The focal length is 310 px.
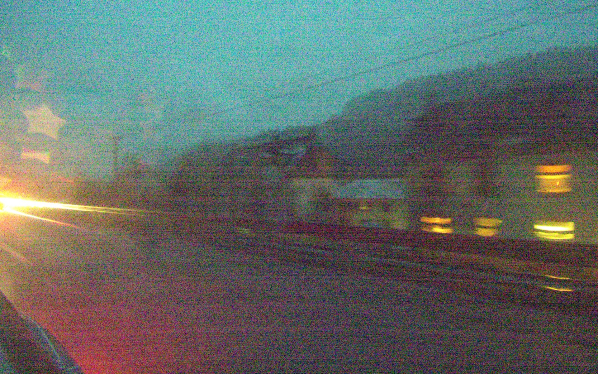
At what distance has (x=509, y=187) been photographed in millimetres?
19168

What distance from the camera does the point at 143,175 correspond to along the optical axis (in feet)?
141

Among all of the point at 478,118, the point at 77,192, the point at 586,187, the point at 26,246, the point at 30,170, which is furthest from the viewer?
the point at 77,192

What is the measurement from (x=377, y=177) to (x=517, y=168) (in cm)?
855

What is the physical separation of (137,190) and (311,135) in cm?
2530

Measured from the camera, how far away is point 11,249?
8.30 metres

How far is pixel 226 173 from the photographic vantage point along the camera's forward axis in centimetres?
4082

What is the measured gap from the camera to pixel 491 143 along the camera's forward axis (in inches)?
772

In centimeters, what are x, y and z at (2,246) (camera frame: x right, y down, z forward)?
(-838, 170, 892)

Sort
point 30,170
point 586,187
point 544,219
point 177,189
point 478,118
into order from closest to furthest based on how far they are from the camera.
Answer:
point 586,187, point 544,219, point 478,118, point 177,189, point 30,170

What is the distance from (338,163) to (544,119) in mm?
21633

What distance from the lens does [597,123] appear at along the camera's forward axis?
1664 centimetres

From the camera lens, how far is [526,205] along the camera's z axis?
732 inches

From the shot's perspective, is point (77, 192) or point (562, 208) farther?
point (77, 192)

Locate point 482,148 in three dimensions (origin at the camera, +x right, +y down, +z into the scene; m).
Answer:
(11.93, -2.28, 19.66)

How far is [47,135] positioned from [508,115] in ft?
80.3

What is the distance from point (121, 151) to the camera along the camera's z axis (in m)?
26.9

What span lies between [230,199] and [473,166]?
2805 centimetres

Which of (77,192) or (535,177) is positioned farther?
(77,192)

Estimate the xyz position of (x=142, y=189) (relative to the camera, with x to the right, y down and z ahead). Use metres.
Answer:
(-20.50, 0.43, 42.02)

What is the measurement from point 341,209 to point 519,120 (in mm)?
12581

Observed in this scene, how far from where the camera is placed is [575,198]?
672 inches

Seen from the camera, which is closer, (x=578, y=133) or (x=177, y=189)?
(x=578, y=133)
